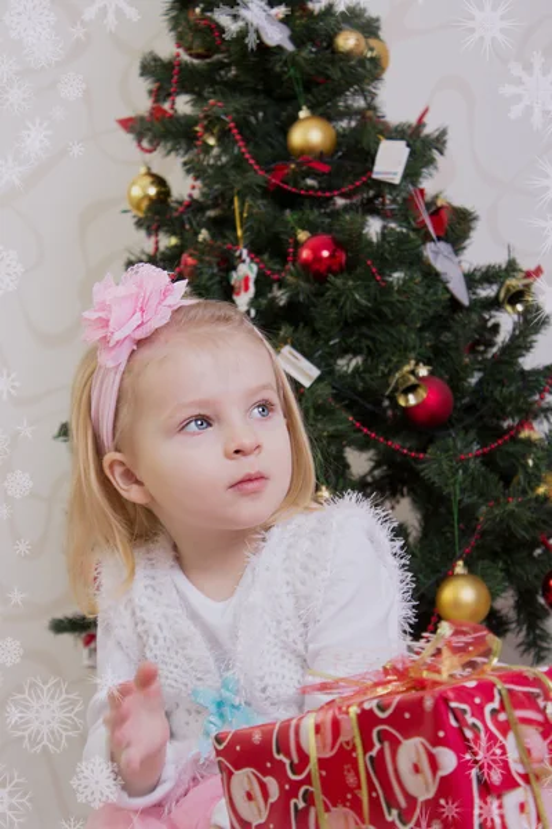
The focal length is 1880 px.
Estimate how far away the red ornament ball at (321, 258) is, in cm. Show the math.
Endpoints: (296, 256), (346, 256)
Actual size ≈ 5.8 cm
Apparent size = 346 − 296 = 50 px
Depth = focal length × actual size ÷ apparent size = 1880 × 5.8 ÷ 50 = 218.1 cm
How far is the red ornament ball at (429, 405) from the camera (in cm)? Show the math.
Endpoints: (441, 379), (418, 425)
Actual size ≈ 6.1 cm
Apparent size = √((441 − 418)² + (425 − 379)²) = 51 px
Depth = focal length × actual size ÷ apparent size = 1880 × 6.1 ÷ 51 = 224.9 cm
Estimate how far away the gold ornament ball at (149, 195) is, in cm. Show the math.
Endpoints: (143, 167), (143, 216)
Actual size ≈ 6.1 cm
Apparent size = 216 − 167 = 49 px
Depth = focal length × actual size ÷ apparent size = 1880 × 6.1 ÷ 49 = 234.0 cm
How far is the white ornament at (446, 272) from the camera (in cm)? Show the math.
Endpoints: (426, 243), (468, 305)
Actual size ≈ 9.1 cm
Apparent size = √((468 − 426)² + (305 − 243)²) = 75 px
Depth = focal length × actual size ÷ apparent size = 1880 × 9.1 ÷ 75 = 228.1 cm
